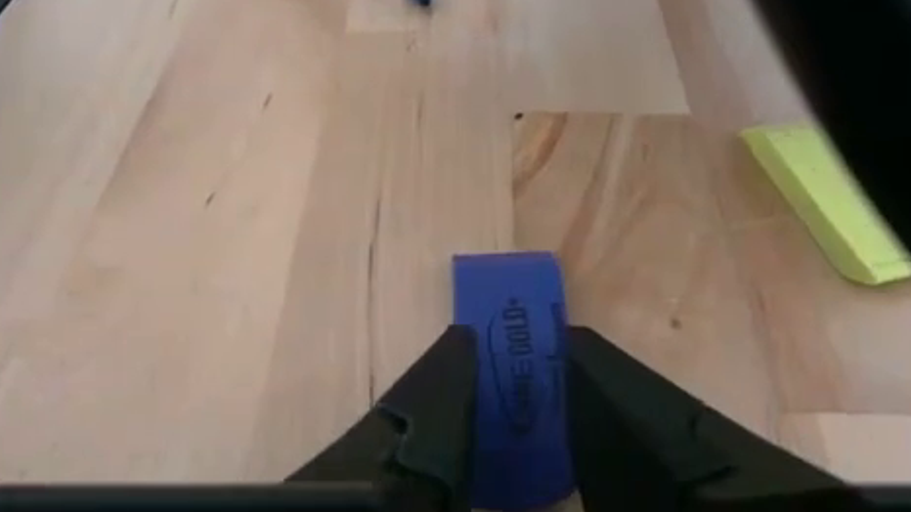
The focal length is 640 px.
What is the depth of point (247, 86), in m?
0.17
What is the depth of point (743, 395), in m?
0.11
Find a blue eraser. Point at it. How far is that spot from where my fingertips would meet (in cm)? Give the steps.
Where the fingertips would meet: pixel (527, 350), depth ≈ 10.9 cm
Blue eraser: pixel (507, 284), depth ≈ 11.8 cm
Forward = object depth - fingertip depth = 11.8 - 10.9 = 0.9 cm
Right of the fingertips ≈ -0.3 cm
Down from the fingertips ≈ -1.1 cm
Straight-line distance = sqrt(forward^2 + right^2 + down^2) = sqrt(0.9^2 + (-0.3)^2 + (-1.1)^2) = 1.5 cm
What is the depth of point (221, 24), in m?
0.18
